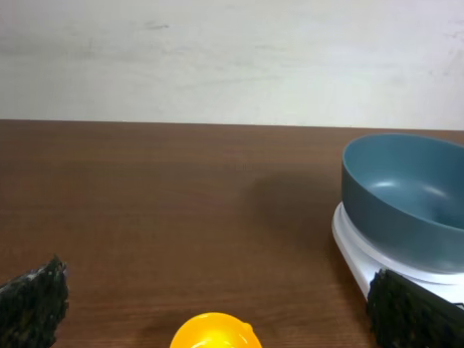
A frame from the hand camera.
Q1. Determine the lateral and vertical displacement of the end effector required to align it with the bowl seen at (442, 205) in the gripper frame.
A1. 242 millimetres right and 121 millimetres down

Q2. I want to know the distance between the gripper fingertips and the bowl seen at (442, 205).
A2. 357 millimetres

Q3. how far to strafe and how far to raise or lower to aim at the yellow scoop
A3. 6 millimetres left and 122 millimetres down

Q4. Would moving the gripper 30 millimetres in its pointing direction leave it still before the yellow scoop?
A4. Yes

